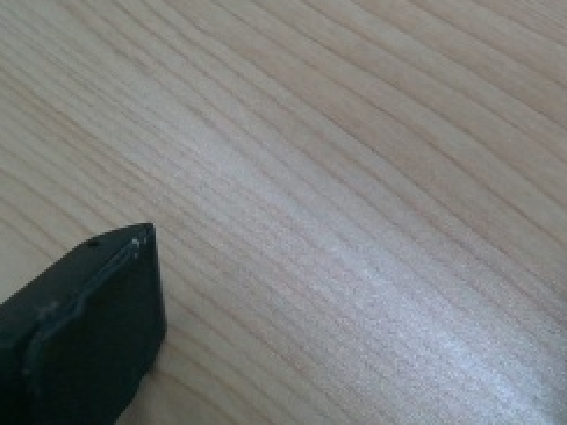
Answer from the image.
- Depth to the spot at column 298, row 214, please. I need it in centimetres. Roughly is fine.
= 11
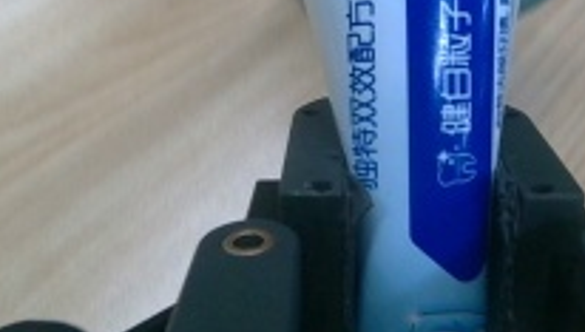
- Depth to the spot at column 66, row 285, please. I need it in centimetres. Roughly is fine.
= 21
